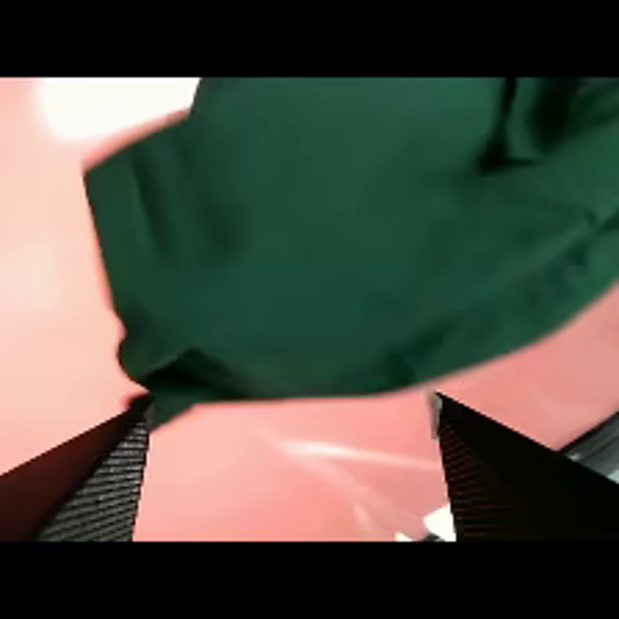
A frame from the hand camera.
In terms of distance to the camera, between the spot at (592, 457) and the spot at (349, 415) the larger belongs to the spot at (592, 457).
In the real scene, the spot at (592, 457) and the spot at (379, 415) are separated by 0.203 m, point to point.
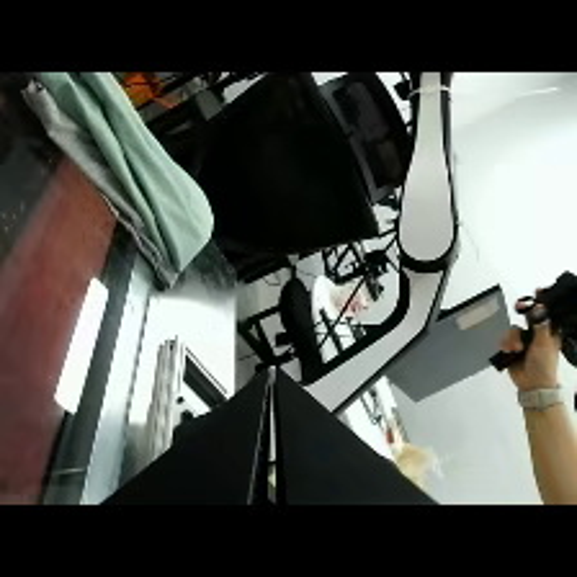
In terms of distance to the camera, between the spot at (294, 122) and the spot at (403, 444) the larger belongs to the spot at (403, 444).
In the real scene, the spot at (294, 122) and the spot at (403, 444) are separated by 1.128 m, point to point.
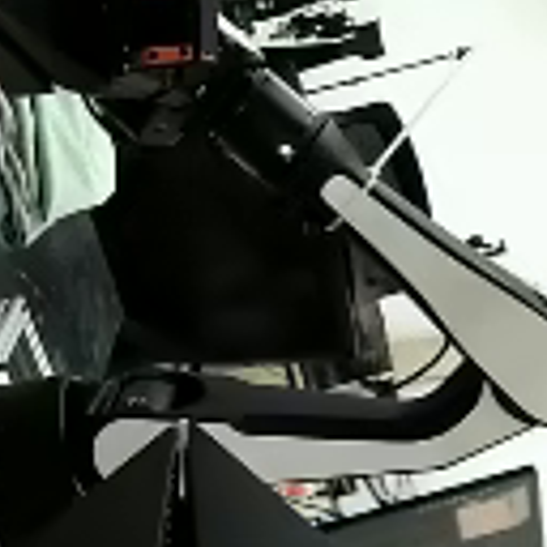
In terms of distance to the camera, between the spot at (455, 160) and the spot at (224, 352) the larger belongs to the spot at (455, 160).
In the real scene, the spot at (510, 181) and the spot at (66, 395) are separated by 4.372 m, point to point.
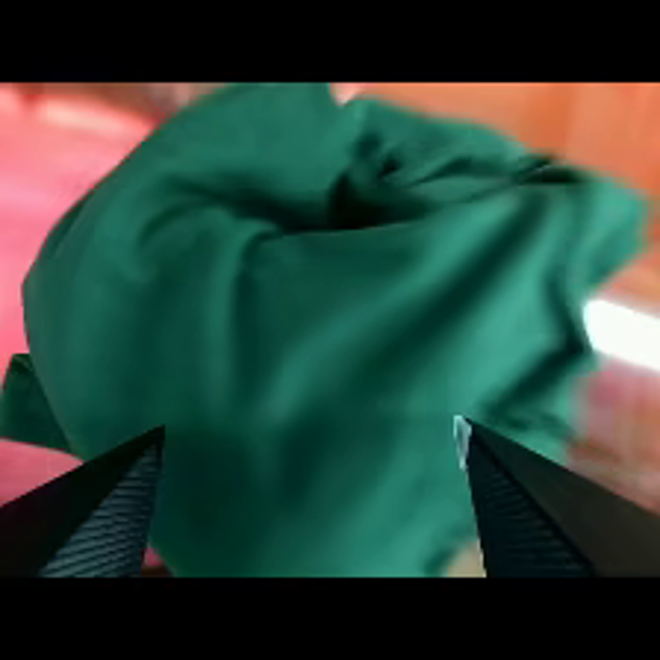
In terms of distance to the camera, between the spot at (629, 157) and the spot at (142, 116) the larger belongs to the spot at (629, 157).
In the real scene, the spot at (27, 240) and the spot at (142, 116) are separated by 0.061 m, point to point.
